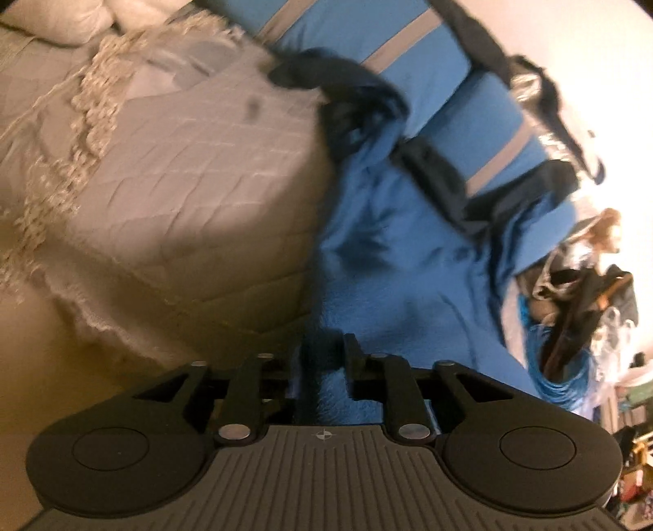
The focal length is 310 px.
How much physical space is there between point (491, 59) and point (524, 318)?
724 mm

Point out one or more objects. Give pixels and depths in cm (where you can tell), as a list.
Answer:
- pillow (61, 20)
- blue garment (400, 261)
- quilted grey bedspread (183, 175): 25.1 cm
- fringed throw (94, 106): 19.2 cm

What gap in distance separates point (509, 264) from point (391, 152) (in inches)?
15.21

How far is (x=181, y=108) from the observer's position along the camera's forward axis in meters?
0.280

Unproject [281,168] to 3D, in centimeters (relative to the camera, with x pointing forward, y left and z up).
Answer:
(35.5, 5.2, 12.7)

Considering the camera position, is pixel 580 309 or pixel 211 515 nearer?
pixel 211 515

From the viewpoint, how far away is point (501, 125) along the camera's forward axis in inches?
21.79

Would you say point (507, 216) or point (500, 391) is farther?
point (507, 216)

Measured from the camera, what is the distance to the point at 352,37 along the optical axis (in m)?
0.432

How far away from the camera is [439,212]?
0.577 meters

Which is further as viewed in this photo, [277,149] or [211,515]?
[277,149]

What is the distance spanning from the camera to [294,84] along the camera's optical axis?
429 millimetres

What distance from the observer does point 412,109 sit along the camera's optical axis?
0.538 m

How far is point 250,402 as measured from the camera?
0.072 metres

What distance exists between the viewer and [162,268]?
21.2 centimetres

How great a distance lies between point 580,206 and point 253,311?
3.630 feet

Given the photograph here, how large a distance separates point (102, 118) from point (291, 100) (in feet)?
1.076

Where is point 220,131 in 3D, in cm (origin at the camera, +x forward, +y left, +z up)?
(30.9, 12.0, 16.3)
